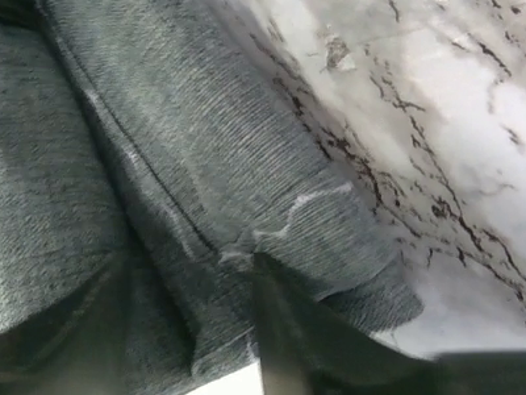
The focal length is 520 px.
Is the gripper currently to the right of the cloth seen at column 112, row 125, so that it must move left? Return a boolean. True
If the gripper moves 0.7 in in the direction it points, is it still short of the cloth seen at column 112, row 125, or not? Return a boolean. True
